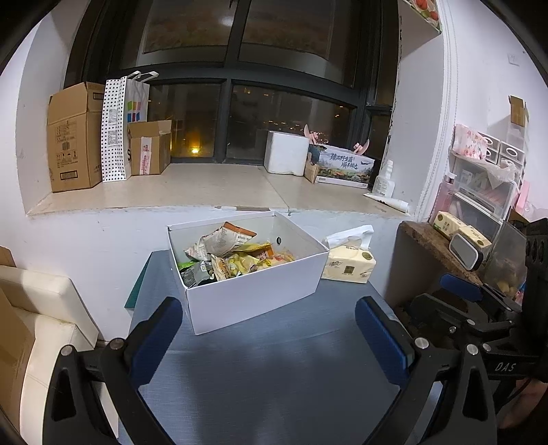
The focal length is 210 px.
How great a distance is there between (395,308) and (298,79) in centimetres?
134.8

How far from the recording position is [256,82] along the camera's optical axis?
0.792 meters

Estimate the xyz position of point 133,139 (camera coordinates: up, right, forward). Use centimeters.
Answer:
(37.2, -51.7, 61.2)

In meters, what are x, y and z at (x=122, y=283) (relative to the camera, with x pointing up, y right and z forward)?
(-0.151, -0.482, 0.556)

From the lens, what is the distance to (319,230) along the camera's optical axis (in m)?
0.624

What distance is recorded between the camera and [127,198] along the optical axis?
0.499 m

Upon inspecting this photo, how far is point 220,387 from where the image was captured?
25.7 cm

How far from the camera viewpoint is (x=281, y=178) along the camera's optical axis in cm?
82.7

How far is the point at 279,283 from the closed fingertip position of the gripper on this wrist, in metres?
0.251

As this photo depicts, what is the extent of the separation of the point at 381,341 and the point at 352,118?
122.2cm

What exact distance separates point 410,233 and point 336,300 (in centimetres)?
43.4

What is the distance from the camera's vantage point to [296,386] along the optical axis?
0.275 metres

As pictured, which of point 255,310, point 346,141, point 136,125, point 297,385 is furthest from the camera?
point 346,141

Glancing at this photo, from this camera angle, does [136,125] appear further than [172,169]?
No

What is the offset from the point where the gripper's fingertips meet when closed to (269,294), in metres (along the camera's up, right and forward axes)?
(-0.070, 0.000, 0.247)

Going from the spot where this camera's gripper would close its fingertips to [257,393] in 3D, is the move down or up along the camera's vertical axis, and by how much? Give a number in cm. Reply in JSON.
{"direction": "down", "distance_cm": 20.6}

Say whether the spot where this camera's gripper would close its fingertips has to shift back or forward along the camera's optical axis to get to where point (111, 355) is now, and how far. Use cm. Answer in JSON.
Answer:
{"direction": "back", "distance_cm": 7.4}

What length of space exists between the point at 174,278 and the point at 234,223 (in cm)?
19.6

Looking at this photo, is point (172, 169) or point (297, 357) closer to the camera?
point (297, 357)

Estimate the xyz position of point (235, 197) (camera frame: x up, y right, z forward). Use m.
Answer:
(0.113, -0.098, 0.588)

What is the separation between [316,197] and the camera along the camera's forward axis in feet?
2.261

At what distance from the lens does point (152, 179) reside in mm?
664

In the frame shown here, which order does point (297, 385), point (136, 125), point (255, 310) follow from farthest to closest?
point (136, 125) > point (255, 310) > point (297, 385)

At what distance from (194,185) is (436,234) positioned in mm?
912

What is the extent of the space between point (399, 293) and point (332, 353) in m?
0.895

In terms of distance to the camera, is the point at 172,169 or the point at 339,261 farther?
the point at 172,169

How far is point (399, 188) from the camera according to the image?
2.543 ft
